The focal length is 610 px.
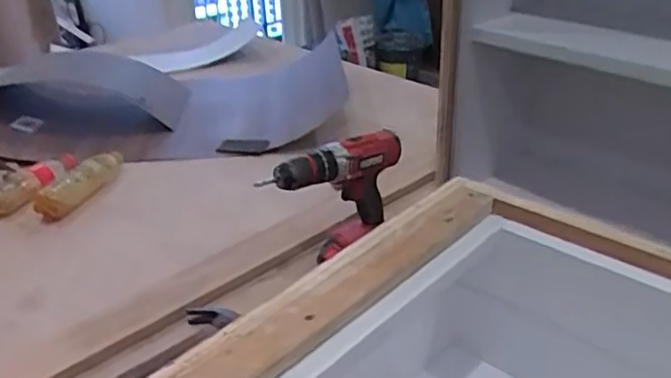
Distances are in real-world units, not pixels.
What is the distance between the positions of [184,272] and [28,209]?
0.349 metres

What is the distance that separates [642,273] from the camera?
1.833 ft

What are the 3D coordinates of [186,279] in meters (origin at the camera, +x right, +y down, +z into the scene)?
(-0.245, 0.148, 1.003)

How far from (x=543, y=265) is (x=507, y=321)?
0.099m

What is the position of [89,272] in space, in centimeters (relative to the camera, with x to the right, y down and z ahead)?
(-41.6, 14.1, 103.2)

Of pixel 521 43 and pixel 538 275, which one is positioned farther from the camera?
pixel 521 43

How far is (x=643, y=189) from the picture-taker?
100.7cm

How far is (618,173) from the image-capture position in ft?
3.351

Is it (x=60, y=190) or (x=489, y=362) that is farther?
(x=60, y=190)

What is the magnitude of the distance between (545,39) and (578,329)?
392mm

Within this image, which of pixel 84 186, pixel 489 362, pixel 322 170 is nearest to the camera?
pixel 489 362

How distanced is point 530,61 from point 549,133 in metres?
0.199

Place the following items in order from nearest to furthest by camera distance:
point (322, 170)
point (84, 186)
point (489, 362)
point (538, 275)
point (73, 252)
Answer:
point (538, 275) < point (489, 362) < point (322, 170) < point (73, 252) < point (84, 186)

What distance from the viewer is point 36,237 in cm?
110.7

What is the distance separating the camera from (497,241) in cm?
63.9

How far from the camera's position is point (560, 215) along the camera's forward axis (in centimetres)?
62.0

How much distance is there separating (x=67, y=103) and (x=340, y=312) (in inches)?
56.77

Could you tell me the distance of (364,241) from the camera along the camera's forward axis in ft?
1.927

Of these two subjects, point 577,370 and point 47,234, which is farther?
point 47,234

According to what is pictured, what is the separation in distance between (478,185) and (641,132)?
370mm

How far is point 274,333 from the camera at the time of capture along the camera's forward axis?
19.18 inches

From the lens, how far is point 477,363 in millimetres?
733

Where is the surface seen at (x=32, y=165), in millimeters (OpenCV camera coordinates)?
(-657, -51, 1324)
